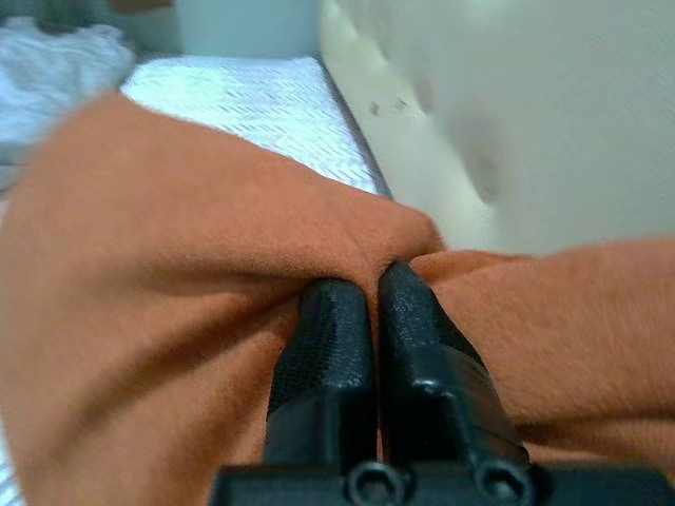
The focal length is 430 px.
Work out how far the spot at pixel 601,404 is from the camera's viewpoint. 7.4 centimetres
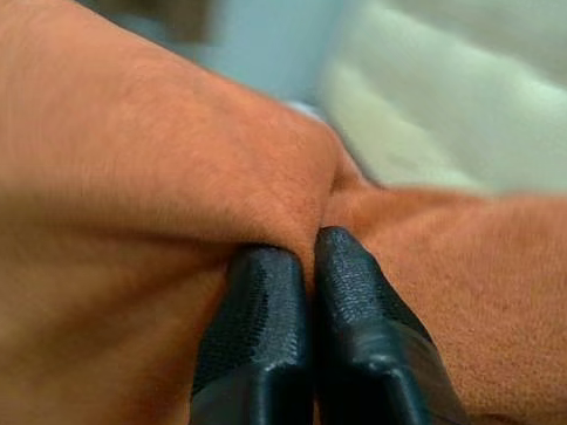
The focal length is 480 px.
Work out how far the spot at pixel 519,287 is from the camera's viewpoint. 8.9 centimetres
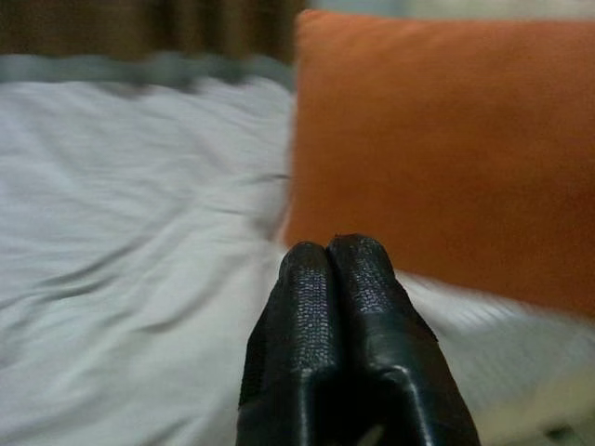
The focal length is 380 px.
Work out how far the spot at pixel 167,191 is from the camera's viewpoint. 57.1 centimetres
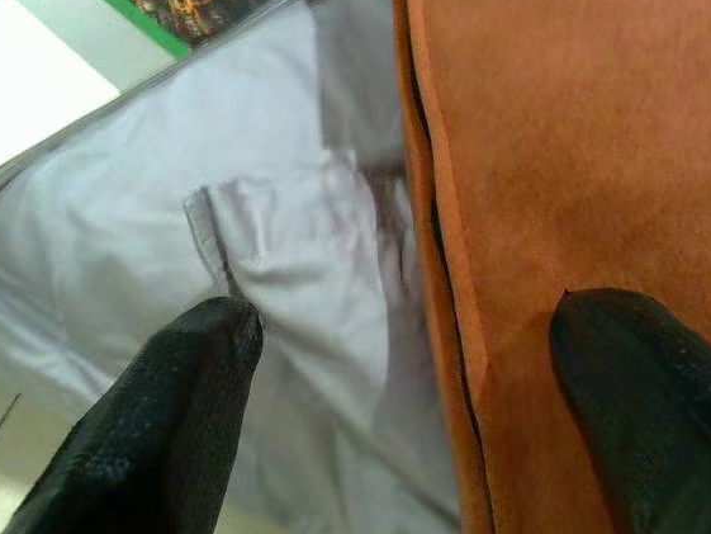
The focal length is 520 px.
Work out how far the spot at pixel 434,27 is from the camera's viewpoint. 15.3 centimetres
